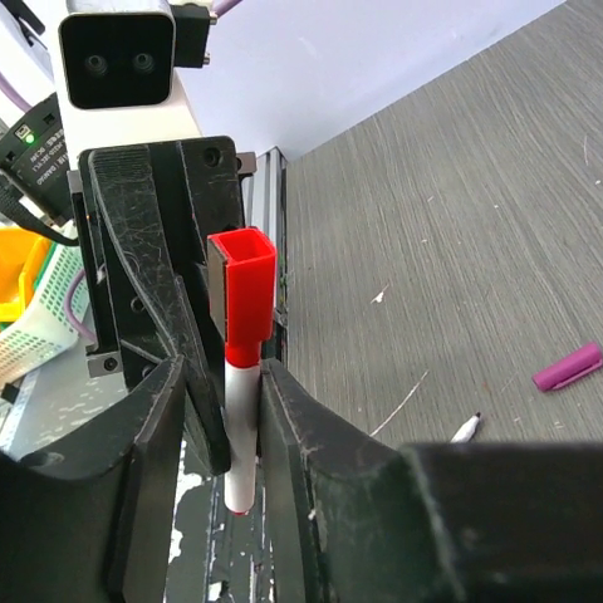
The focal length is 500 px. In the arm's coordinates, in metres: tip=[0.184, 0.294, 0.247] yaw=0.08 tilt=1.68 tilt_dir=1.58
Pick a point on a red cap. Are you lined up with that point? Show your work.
Red cap: at (248, 250)
Spot straight below the gripper: (458, 591)
Offset right in the image ≈ 0.034 m (as if seen from straight overhead; perspective puts the point's pixel left of the landing spot)
Offset up in the image ≈ -0.012 m (as if seen from straight overhead; perspective puts the point's pixel above the landing spot)
Image right, in the arm's axes = (cos(yaw), sin(yaw)) = (cos(0.08), sin(0.08)) = (0.997, 0.080)
Image up, in the arm's axes = (-sin(yaw), cos(yaw)) = (-0.080, 0.997)
Move = offset right × image right + offset up × image up = 0.034 × (0.997, 0.080) + (-0.012) × (-0.080, 0.997) = (0.035, -0.009) m
New position = tip + move = (0.184, 0.294) + (0.035, -0.009) = (0.219, 0.285) m
Distance to move = √(0.035² + (-0.009)²) = 0.036 m
Lined up (within 0.02 m)? 0.036 ≥ 0.02, so no
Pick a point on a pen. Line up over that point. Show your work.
Pen: at (467, 430)
Spot straight below the gripper: (458, 591)
Offset right in the image ≈ 0.040 m
Offset up in the image ≈ 0.086 m
Image right, in the arm's axes = (cos(yaw), sin(yaw)) = (cos(0.08), sin(0.08)) = (0.997, 0.080)
Image up, in the arm's axes = (-sin(yaw), cos(yaw)) = (-0.080, 0.997)
Move = offset right × image right + offset up × image up = 0.040 × (0.997, 0.080) + 0.086 × (-0.080, 0.997) = (0.033, 0.089) m
New position = tip + move = (0.184, 0.294) + (0.033, 0.089) = (0.217, 0.383) m
Distance to move = √(0.033² + 0.089²) = 0.095 m
Already lined up (within 0.02 m)? 0.095 ≥ 0.02, so no
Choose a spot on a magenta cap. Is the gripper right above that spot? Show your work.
Magenta cap: at (584, 361)
Spot straight below the gripper: (458, 591)
Offset right in the image ≈ 0.120 m
Offset up in the image ≈ 0.104 m
Image right, in the arm's axes = (cos(yaw), sin(yaw)) = (cos(0.08), sin(0.08)) = (0.997, 0.080)
Image up, in the arm's axes = (-sin(yaw), cos(yaw)) = (-0.080, 0.997)
Move = offset right × image right + offset up × image up = 0.120 × (0.997, 0.080) + 0.104 × (-0.080, 0.997) = (0.111, 0.113) m
New position = tip + move = (0.184, 0.294) + (0.111, 0.113) = (0.295, 0.407) m
Distance to move = √(0.111² + 0.113²) = 0.158 m
Lined up (within 0.02 m)? 0.158 ≥ 0.02, so no
